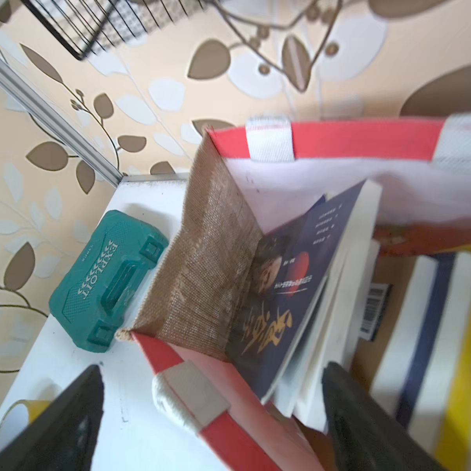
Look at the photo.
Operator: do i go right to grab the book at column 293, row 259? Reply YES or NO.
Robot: YES
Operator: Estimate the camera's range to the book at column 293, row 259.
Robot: 9 inches
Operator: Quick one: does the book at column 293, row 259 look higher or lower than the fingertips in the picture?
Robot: higher
